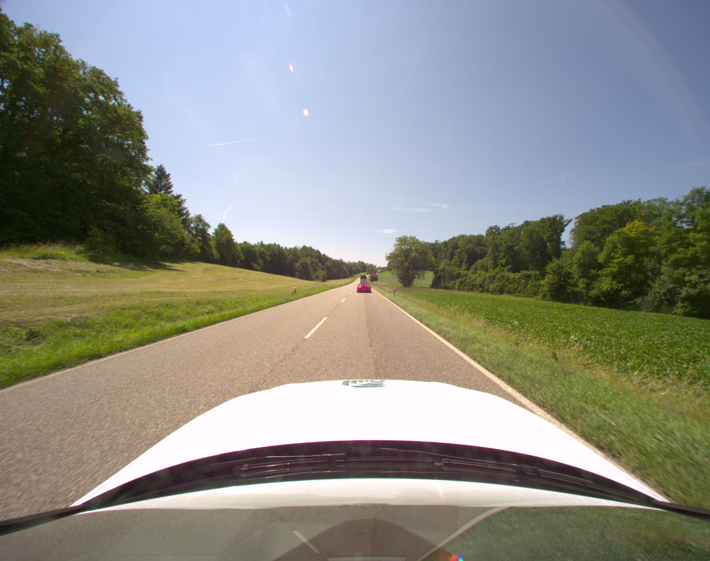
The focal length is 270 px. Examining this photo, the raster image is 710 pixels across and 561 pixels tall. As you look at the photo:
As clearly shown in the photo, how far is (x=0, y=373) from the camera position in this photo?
406 cm

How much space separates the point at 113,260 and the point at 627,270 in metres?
72.1

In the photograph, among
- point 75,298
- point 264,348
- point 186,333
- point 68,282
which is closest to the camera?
point 264,348

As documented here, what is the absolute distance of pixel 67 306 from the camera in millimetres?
7943

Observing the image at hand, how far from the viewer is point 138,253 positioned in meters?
33.1

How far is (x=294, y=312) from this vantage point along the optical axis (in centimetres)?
1286

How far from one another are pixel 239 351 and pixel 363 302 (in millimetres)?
13145

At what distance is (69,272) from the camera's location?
53.6ft

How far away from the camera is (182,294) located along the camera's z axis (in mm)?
13718

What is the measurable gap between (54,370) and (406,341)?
6.72m

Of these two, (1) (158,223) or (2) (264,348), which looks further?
(1) (158,223)

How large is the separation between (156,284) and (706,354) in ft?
102

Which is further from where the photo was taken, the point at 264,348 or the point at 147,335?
the point at 147,335

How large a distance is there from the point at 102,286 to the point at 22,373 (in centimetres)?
1143

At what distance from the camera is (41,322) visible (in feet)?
20.7

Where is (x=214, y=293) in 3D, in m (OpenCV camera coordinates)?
(-9.36, 0.93, 17.07)

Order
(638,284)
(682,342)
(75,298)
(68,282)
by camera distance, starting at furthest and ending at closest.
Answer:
1. (638,284)
2. (682,342)
3. (68,282)
4. (75,298)

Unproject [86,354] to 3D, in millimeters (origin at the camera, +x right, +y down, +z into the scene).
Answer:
(-5345, 1452, 5195)

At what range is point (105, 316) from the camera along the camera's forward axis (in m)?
8.03

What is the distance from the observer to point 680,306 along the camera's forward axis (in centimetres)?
3943

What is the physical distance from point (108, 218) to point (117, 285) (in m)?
24.2

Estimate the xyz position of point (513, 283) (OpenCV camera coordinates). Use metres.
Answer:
(41.83, 1.21, 72.38)

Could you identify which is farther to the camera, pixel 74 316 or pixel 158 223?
pixel 158 223
